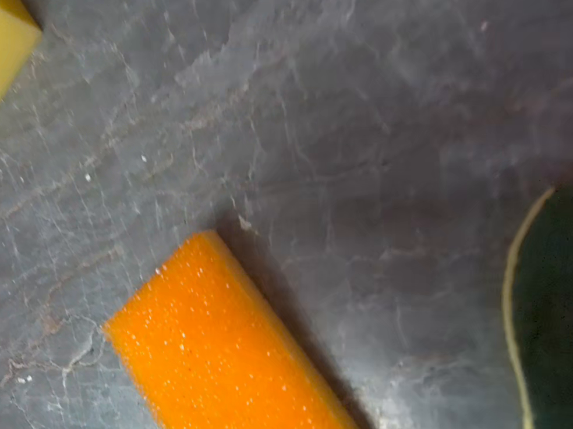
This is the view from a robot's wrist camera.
**Quick one: depth of the spot at 434,376, in centimeters?**
15.7 cm

**The spot at 333,333 is how far from the camera, in centimeters?**
16.6 cm

**How far does the spot at 406,366 lie from the point of view of this shot, in centimeters?**
15.9 cm

**For the spot at 335,379 and the spot at 54,360, which is farther from the camera?**
the spot at 54,360

